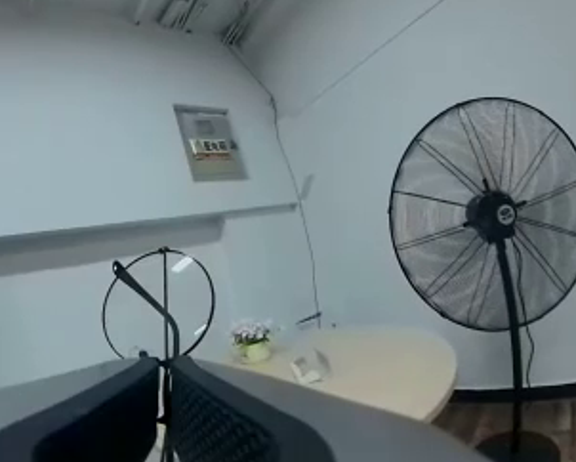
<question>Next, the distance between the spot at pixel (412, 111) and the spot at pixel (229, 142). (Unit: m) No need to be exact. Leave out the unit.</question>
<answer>1.2</answer>
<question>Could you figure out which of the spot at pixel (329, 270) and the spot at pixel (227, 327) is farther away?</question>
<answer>spot at pixel (329, 270)</answer>
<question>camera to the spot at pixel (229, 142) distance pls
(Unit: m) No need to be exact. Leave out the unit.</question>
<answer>2.0</answer>
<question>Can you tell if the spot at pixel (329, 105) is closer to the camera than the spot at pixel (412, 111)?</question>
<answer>no</answer>
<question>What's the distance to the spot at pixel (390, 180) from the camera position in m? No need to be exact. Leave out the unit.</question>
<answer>1.9</answer>
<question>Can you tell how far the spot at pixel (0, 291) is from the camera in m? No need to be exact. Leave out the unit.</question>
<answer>0.8</answer>
